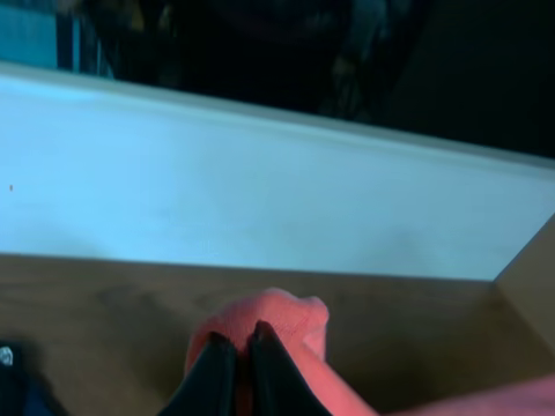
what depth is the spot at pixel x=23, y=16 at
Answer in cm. approximately 62.3cm
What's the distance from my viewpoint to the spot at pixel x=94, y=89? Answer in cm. approximately 57.7cm
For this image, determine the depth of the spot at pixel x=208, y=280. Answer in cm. approximately 82.5cm
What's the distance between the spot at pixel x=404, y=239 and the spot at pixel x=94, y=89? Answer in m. approximately 0.769m
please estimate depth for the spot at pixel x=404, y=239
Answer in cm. approximately 96.5cm
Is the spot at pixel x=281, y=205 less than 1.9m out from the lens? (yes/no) yes
